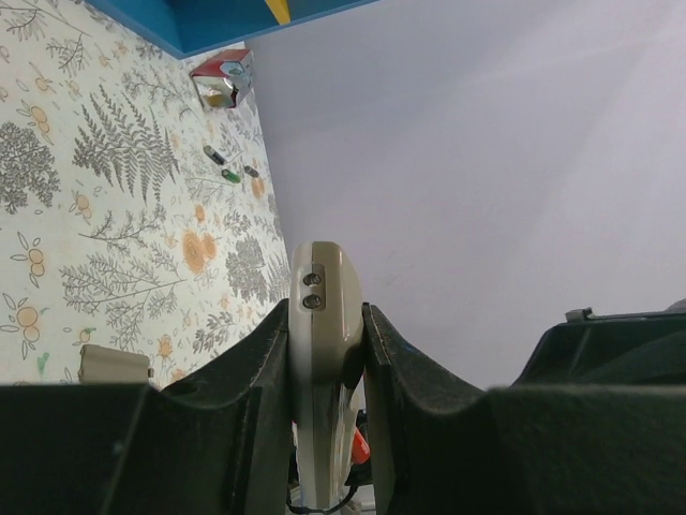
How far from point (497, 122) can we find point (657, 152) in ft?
0.924

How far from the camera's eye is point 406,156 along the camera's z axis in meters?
0.815

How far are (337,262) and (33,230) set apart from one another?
0.218 m

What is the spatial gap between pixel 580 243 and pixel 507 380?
28.8 centimetres

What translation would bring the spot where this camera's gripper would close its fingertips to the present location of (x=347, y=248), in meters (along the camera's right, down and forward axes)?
(0.027, -0.044, 0.688)

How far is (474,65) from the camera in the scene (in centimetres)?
79.0

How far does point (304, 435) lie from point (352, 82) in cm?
81.6

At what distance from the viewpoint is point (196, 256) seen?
0.444 meters

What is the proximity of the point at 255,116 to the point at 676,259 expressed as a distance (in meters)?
0.807

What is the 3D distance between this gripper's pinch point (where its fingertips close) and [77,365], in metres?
0.197

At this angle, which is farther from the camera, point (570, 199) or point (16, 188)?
point (570, 199)

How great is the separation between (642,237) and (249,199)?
27.46 inches

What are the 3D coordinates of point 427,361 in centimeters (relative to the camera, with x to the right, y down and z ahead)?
(2.0, 2.2, 9.2)

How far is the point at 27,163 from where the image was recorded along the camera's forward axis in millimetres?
251

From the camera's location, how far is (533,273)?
78.2cm

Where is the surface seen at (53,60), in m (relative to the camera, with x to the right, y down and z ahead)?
(-0.197, -0.140, 0.290)

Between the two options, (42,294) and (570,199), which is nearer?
(42,294)

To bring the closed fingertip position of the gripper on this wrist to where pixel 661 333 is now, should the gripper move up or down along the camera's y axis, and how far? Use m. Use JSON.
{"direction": "down", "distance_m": 0.019}

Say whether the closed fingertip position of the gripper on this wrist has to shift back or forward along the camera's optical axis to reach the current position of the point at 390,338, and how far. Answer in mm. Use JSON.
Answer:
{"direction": "back", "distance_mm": 43}

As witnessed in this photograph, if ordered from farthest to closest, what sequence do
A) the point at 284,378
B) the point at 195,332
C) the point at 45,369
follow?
the point at 195,332 > the point at 45,369 > the point at 284,378

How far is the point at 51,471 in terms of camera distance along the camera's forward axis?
0.098 feet

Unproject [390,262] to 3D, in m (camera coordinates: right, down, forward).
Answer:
(0.110, 0.002, 0.824)

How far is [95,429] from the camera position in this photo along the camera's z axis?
3.2 cm

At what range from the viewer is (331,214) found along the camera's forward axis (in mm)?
840

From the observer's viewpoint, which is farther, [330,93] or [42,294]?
[330,93]

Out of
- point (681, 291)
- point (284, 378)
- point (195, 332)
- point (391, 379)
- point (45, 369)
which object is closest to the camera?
point (391, 379)

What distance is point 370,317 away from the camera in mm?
126
